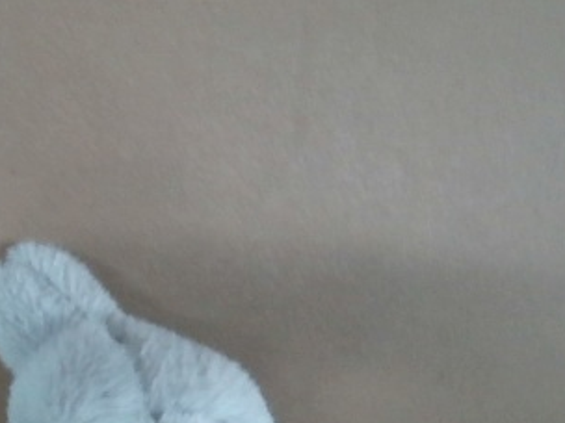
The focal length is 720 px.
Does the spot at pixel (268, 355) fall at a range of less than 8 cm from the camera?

no

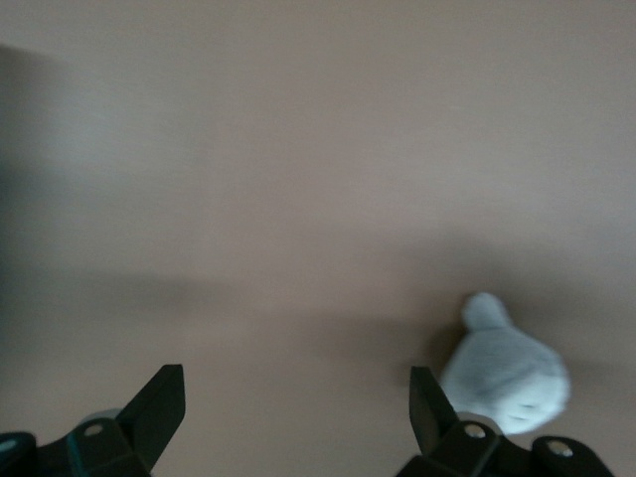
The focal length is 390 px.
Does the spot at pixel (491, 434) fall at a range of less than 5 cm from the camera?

no

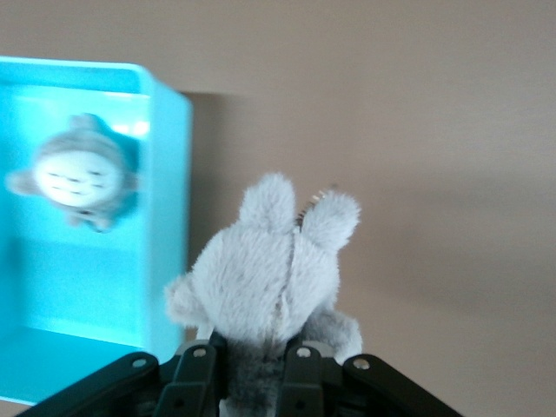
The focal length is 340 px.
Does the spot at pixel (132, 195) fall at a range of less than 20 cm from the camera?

no

